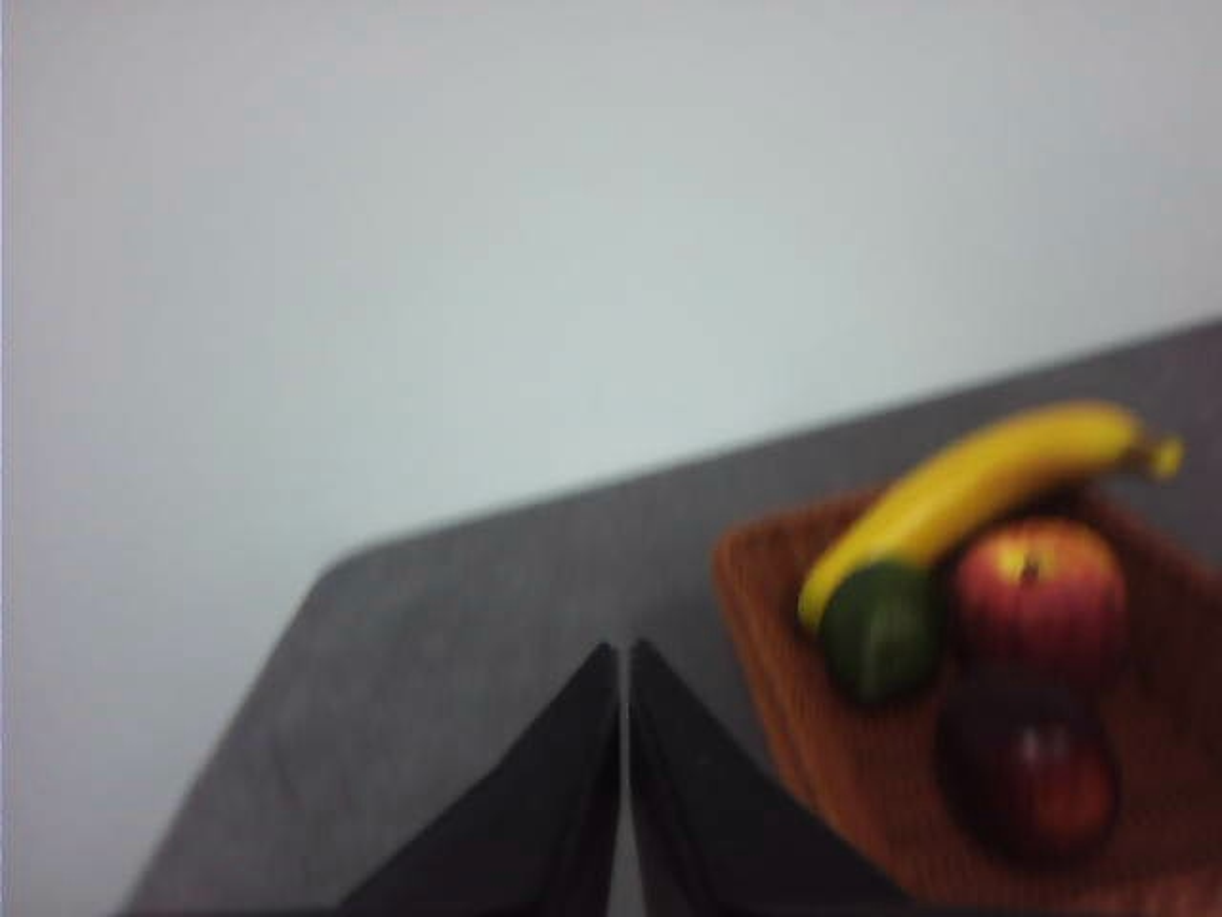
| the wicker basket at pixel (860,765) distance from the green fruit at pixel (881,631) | 2 inches |
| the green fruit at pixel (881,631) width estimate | 2 inches |
